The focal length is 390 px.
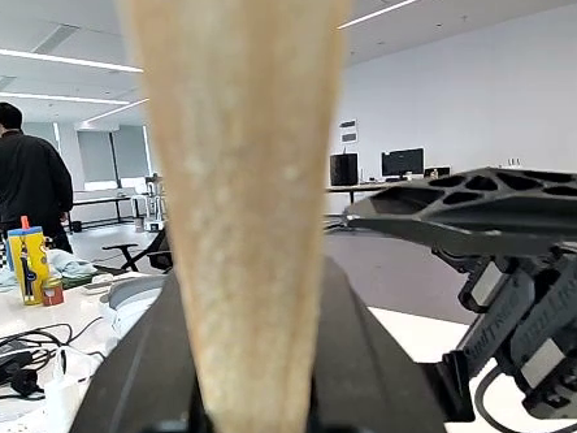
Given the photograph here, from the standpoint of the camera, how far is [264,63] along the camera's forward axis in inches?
1.39

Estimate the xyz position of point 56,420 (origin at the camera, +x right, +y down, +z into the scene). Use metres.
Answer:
(-0.274, 0.241, 0.436)

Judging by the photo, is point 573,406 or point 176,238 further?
point 573,406

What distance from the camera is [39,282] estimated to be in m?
0.988

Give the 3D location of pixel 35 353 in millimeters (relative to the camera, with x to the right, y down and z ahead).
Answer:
(-469, 253, 685)

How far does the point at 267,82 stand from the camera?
3.6cm

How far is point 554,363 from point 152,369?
16.9cm

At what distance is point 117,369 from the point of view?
5.8 centimetres

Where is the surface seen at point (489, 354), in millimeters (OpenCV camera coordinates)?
(93, 64, 191)

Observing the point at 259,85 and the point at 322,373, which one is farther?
the point at 322,373

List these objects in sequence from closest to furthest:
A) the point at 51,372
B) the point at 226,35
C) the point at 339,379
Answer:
the point at 226,35
the point at 339,379
the point at 51,372

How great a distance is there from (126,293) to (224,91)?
784mm

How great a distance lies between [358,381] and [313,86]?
4.2 cm

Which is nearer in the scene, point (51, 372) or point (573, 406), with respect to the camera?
point (573, 406)

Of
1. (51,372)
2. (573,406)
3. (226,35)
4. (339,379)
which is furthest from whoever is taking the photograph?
(51,372)

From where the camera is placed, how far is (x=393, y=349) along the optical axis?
0.064 meters

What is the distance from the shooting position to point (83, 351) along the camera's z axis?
27.38 inches

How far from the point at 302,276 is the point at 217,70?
24mm

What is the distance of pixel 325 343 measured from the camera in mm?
63

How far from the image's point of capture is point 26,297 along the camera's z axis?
3.253 feet

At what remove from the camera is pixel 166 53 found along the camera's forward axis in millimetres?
35

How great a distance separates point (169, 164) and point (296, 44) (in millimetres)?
16

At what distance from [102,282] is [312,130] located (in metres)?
1.245
